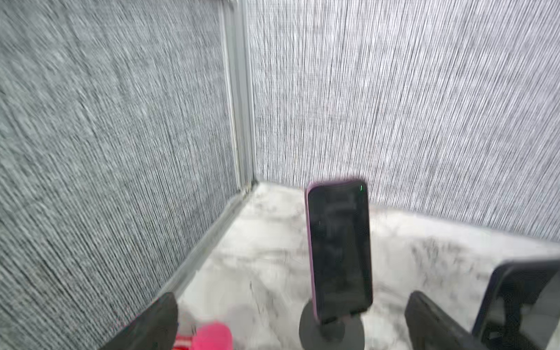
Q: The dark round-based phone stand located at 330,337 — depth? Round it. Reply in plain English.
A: Roughly 11 inches from the viewpoint.
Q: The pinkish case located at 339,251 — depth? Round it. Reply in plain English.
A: Roughly 10 inches from the viewpoint.
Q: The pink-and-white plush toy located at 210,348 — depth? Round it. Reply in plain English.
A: Roughly 9 inches from the viewpoint.
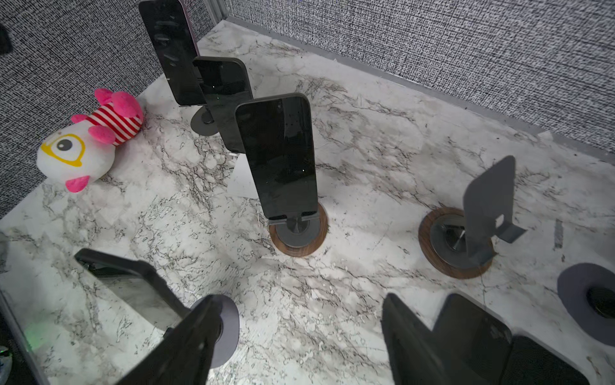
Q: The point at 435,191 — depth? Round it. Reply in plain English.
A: Roughly 13 inches from the viewpoint.
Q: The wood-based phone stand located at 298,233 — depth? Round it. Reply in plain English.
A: Roughly 13 inches from the viewpoint.
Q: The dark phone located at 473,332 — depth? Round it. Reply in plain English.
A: Roughly 10 inches from the viewpoint.
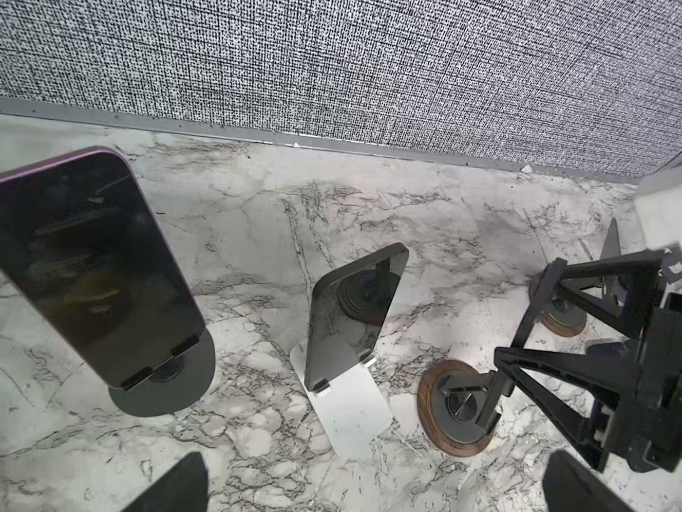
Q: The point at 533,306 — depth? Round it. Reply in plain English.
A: Roughly 8 inches from the viewpoint.
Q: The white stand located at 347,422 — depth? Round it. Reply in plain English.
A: Roughly 13 inches from the viewpoint.
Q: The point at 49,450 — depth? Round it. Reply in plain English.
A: Roughly 11 inches from the viewpoint.
